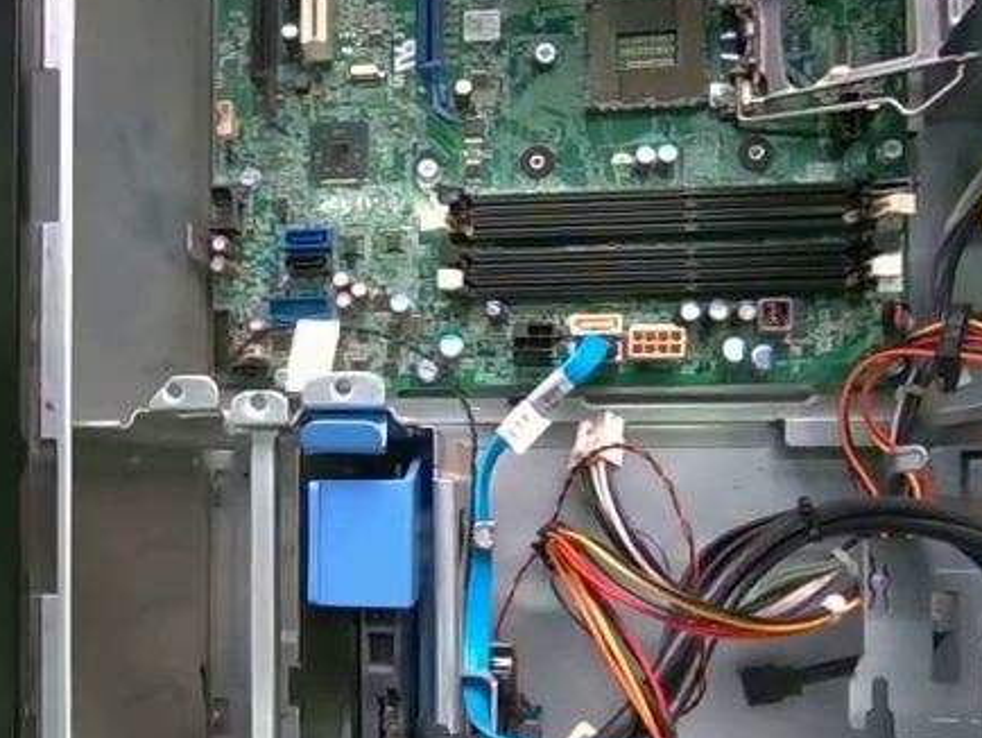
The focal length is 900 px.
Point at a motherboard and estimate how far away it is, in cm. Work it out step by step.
Pixel: (507, 139)
Edge pixels: (216, 152), (910, 152)
Size in the image = 910 − 216 = 694 px
Physical size ≈ 24.3 cm
Distance from the camera = focal length × physical size / size in the image = 900 × 24.3 / 694 = 31.5 cm
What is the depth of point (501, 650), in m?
0.30
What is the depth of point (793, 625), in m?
0.25
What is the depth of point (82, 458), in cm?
23.2
